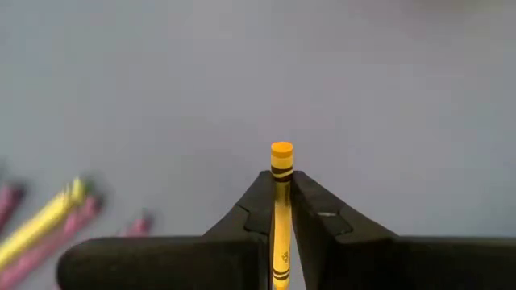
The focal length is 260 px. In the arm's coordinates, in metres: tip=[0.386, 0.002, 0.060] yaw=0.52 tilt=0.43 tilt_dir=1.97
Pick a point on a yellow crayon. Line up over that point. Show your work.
Yellow crayon: pixel (280, 174)
Where the gripper would land: (268, 178)
Offset right in the image ≈ -0.002 m
Offset up in the image ≈ 0.006 m
Image right, in the arm's axes = (cos(yaw), sin(yaw)) = (cos(0.52), sin(0.52)) = (0.868, 0.497)
Image up, in the arm's axes = (-sin(yaw), cos(yaw)) = (-0.497, 0.868)
Move = offset right * image right + offset up * image up = -0.002 * (0.868, 0.497) + 0.006 * (-0.497, 0.868) = (-0.005, 0.004) m
Goal = tip + move = (0.386, 0.002) + (-0.005, 0.004) = (0.381, 0.006) m
Length of the move = sqrt((-0.005)^2 + 0.004^2) = 0.006 m
Lined up to begin with (within 0.02 m)? 0.006 < 0.02, so yes
